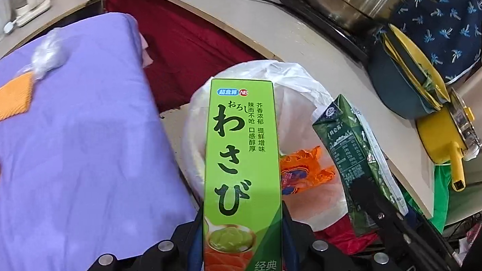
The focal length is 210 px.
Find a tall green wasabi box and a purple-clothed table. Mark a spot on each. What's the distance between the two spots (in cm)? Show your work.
Tall green wasabi box: at (241, 169), depth ≈ 10.6 cm
Purple-clothed table: at (72, 169), depth ≈ 19.3 cm
Gap in the image plane ≈ 21.0 cm
Depth gap = 19.3 − 10.6 = 8.7 cm
Straight-line distance = √(gap in the image plane² + depth gap²) = √(21.0² + 8.7²) = 22.7 cm
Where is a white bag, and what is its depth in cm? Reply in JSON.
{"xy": [295, 81], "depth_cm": 31.6}
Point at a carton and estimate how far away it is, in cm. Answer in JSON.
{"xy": [353, 152], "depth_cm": 15.2}
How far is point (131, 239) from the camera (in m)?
0.19
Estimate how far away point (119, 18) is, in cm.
32.7
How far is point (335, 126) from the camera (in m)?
0.17
